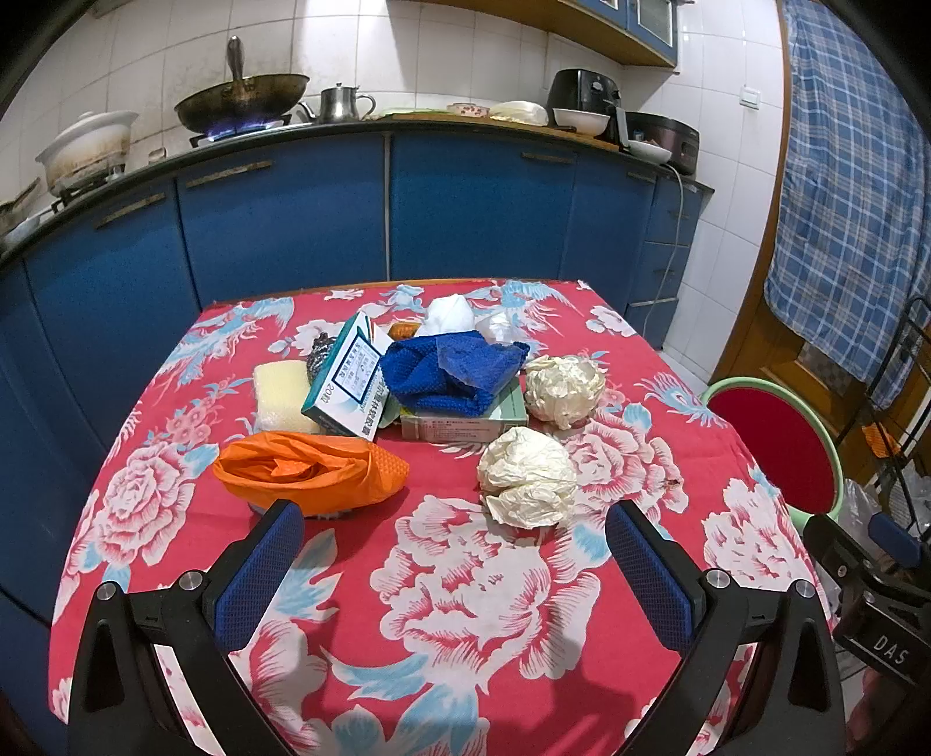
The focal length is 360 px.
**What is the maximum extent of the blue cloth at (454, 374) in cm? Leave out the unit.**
8.6

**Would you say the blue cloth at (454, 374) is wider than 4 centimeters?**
Yes

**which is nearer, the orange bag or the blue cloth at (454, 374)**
orange bag

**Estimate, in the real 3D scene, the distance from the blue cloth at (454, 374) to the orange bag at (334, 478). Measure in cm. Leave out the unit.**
10.1

